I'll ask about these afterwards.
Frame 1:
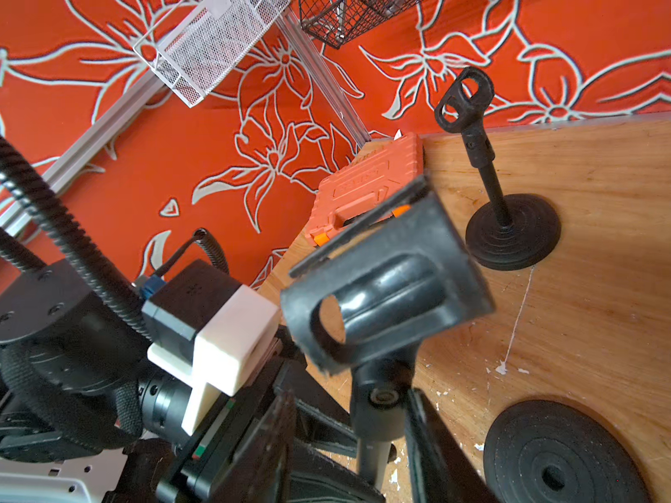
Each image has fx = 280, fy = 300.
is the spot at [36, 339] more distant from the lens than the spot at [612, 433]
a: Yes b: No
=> b: No
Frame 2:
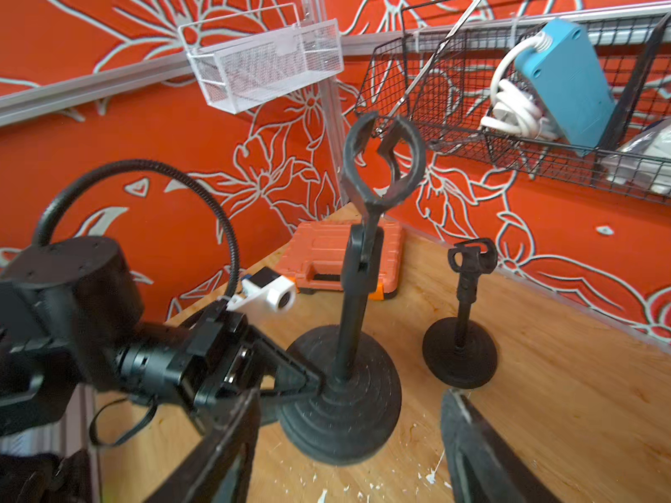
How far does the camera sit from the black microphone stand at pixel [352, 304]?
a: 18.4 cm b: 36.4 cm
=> a: 18.4 cm
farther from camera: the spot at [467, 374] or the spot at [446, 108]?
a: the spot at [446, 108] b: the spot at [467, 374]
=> a: the spot at [446, 108]
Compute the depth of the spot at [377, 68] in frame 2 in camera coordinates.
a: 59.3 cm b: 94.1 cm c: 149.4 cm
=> a: 59.3 cm
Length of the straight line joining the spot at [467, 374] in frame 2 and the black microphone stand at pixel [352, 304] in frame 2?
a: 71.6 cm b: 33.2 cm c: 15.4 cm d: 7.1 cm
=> b: 33.2 cm
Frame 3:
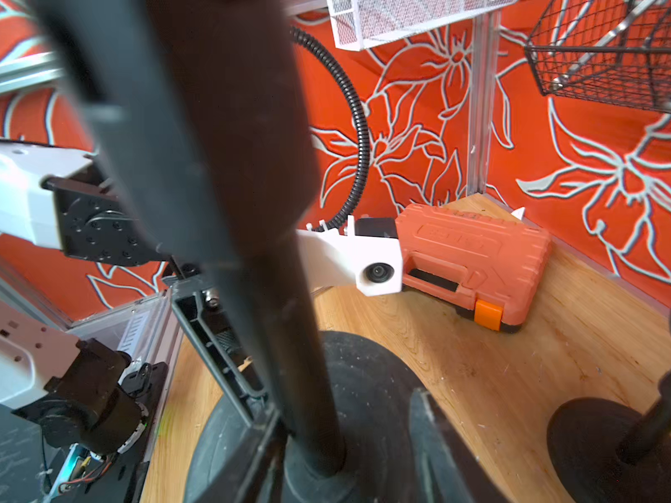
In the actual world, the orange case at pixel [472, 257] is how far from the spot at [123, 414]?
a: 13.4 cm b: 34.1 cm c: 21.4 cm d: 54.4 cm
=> d: 54.4 cm
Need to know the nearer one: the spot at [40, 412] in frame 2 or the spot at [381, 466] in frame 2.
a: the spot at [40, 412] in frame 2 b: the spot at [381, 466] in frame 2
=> a: the spot at [40, 412] in frame 2
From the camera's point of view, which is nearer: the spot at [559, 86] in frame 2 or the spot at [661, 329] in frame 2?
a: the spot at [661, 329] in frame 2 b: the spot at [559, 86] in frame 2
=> b: the spot at [559, 86] in frame 2
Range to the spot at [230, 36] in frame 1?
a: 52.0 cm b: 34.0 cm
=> a: 52.0 cm
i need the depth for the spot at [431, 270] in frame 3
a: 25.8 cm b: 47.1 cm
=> b: 47.1 cm
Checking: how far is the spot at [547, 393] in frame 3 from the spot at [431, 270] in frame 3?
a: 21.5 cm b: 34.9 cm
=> a: 21.5 cm
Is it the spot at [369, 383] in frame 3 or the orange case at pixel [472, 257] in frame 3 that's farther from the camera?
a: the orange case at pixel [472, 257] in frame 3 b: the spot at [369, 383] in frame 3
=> a: the orange case at pixel [472, 257] in frame 3
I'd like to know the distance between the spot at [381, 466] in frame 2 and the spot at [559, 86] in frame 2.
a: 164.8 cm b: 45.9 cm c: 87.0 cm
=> b: 45.9 cm
